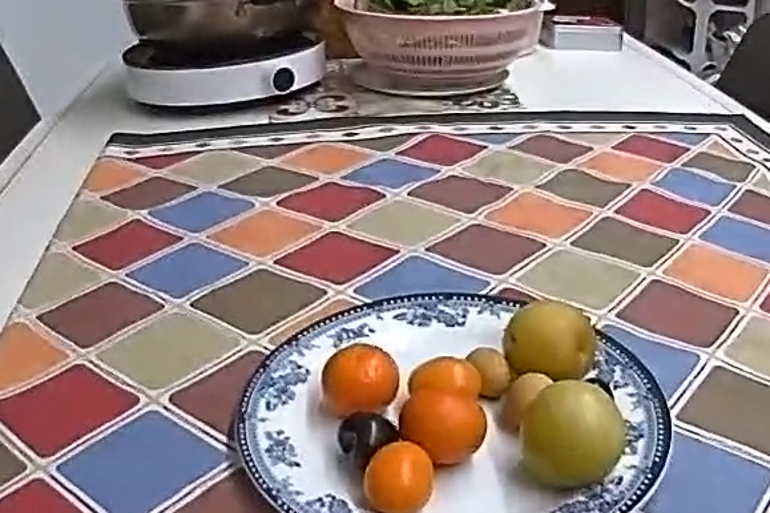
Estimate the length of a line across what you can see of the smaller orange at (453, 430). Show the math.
Actual span ≈ 4.0 cm
Endpoints: (404, 405), (481, 444)
Span in pixels = sqrt((481 - 404)^2 + (444 - 405)^2) = 86 px
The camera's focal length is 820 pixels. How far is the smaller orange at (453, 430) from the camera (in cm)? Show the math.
Distance = focal length * actual span / span in pixels = 820 * 4.0 / 86 = 38.1 cm
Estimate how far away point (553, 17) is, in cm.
117.3
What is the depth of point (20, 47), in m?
1.914
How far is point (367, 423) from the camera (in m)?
0.383
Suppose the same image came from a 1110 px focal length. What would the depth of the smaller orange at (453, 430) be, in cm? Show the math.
Distance = focal length * actual span / span in pixels = 1110 * 4.0 / 86 = 51.6 cm
